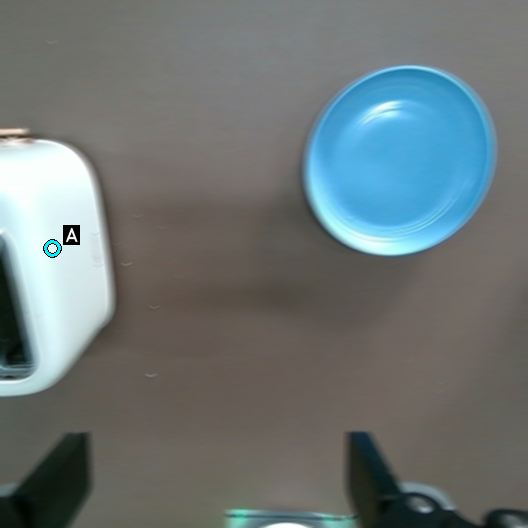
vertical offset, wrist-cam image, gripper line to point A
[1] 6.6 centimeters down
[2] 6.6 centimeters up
[2] 6.6 centimeters up
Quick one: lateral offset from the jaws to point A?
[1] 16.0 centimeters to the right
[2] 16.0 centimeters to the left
[2] 16.0 centimeters to the left
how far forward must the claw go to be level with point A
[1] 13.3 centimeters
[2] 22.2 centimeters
[2] 22.2 centimeters
